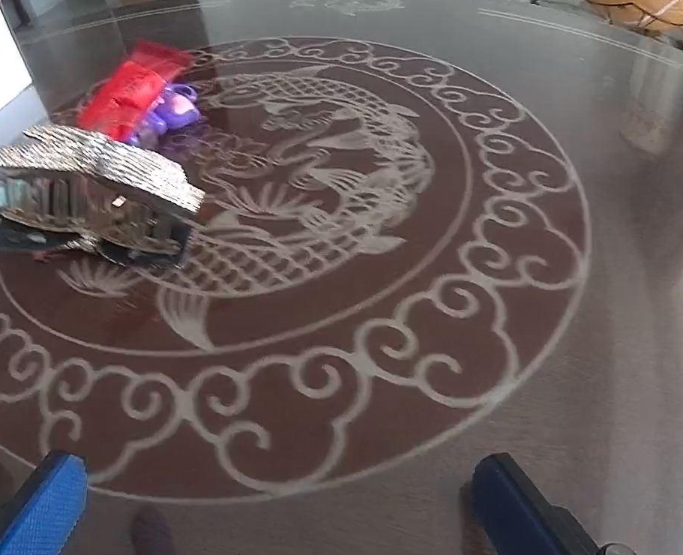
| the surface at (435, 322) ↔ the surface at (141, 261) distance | 4.6 inches |
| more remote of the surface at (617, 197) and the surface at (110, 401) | the surface at (617, 197) |
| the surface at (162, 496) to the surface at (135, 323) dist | 2.6 inches |
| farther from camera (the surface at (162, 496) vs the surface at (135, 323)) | the surface at (135, 323) |
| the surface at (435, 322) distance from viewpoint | 5.9 inches |
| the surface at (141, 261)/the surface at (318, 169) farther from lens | the surface at (318, 169) |
